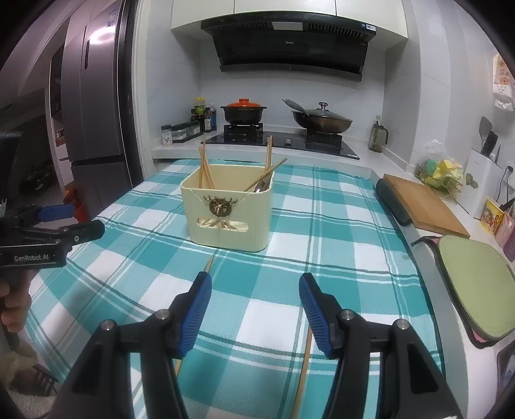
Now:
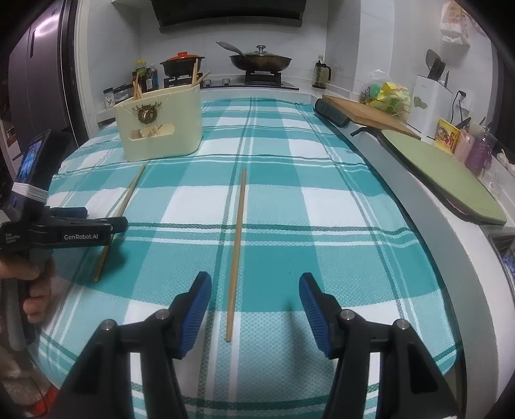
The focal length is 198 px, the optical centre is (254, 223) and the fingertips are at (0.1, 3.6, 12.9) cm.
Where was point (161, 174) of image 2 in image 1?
[232, 275]
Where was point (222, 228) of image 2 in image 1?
[292, 356]
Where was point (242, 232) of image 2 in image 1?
[308, 362]
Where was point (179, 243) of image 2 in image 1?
[254, 366]
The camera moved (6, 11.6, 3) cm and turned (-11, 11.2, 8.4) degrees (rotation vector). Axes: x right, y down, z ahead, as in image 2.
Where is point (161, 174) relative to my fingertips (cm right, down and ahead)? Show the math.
Same point in image 1: (232, 275)
Lens distortion: too large to triangulate
Depth ≈ 29.4 cm
Right of the camera ≈ -15.2 cm
Down from the camera ≈ -8.0 cm
Offset = (right, down, depth) - fingertips = (-15.2, -8.0, 29.4) - (0.1, 3.6, 12.9) = (-15.3, -11.6, 16.5) cm
Would closing now pinch that exact spot? no
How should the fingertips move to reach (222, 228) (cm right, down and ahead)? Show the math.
Same point in image 1: (292, 356)
Lens distortion: too large to triangulate
Depth ≈ 21.4 cm
Right of the camera = (x - centre x) * depth / focal length = (222 - 254) * 21.4 / 198 = -3.5 cm
Down from the camera = (y - centre y) * depth / focal length = (228 - 223) * 21.4 / 198 = 0.5 cm
Offset = (right, down, depth) - fingertips = (-3.5, 0.5, 21.4) - (0.1, 3.6, 12.9) = (-3.6, -3.1, 8.5) cm
Would closing now pinch that exact spot? no
